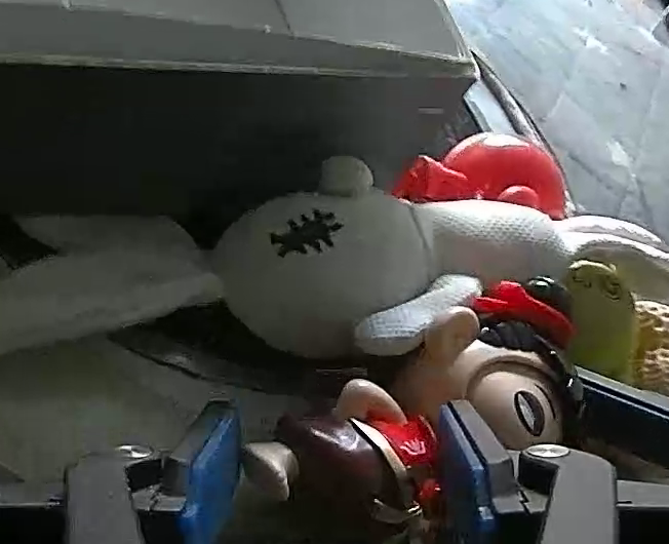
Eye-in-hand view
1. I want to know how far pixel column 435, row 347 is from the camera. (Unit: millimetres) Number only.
179
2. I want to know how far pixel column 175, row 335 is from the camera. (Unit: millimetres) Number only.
208
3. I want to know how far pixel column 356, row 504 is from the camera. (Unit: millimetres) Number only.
149
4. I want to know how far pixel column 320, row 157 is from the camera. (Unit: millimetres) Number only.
221
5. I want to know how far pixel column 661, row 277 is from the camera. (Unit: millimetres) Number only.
229
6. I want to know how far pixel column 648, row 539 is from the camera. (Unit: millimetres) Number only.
95
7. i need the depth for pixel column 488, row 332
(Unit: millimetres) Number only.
188
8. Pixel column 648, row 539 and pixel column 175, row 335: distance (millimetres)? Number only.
145
